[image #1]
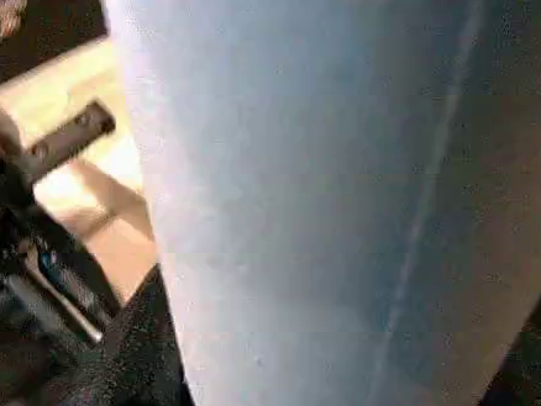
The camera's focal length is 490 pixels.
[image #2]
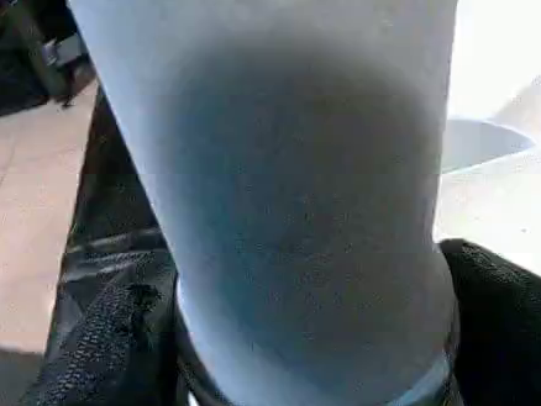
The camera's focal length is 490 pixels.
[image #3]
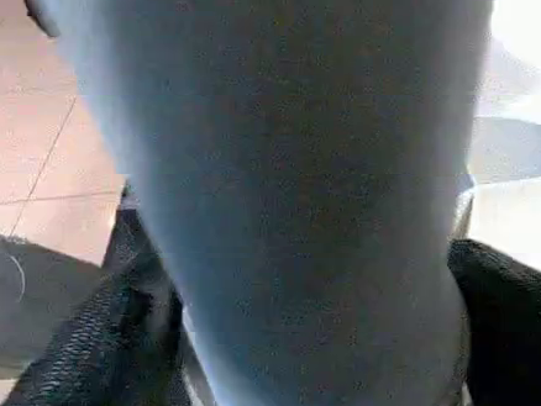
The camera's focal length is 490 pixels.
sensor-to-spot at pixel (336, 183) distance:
5.3 cm
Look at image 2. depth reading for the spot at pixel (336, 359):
7.1 cm
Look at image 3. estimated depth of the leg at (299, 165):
5.1 cm
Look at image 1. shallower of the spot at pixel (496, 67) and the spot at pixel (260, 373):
the spot at pixel (496, 67)
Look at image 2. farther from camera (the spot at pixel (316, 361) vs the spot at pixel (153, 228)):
the spot at pixel (153, 228)
